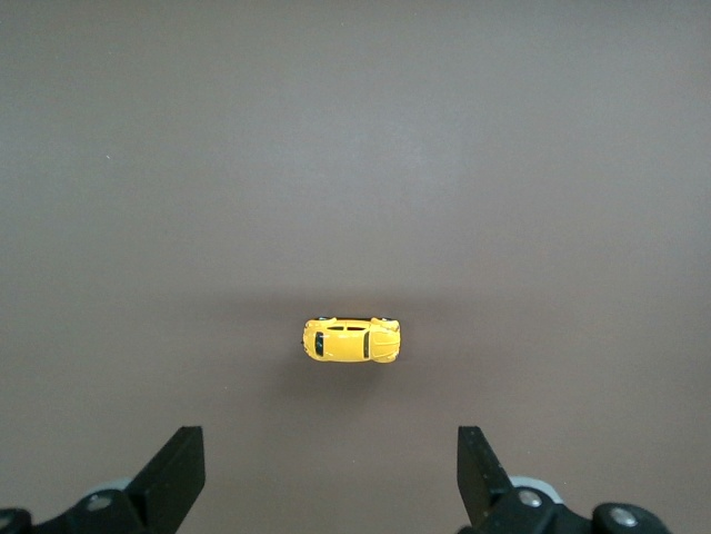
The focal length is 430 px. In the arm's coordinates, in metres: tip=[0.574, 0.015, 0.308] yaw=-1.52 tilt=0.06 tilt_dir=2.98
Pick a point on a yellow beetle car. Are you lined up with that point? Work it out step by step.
Yellow beetle car: pixel (331, 339)
Where the gripper would land: (353, 285)
Offset right in the picture ≈ -0.023 m
Offset up in the picture ≈ -0.049 m
Picture right, in the arm's axes = (cos(yaw), sin(yaw)) = (cos(-1.52), sin(-1.52)) = (0.051, -0.999)
Picture up, in the arm's axes = (-sin(yaw), cos(yaw)) = (0.999, 0.051)
Move = offset right × picture right + offset up × picture up = -0.023 × (0.051, -0.999) + (-0.049) × (0.999, 0.051) = (-0.050, 0.020) m
Target = tip + move = (0.574, 0.015) + (-0.050, 0.020) = (0.524, 0.035) m
Distance to move = √((-0.050)² + 0.020²) = 0.054 m
Lined up (within 0.02 m)? 0.054 ≥ 0.02, so no
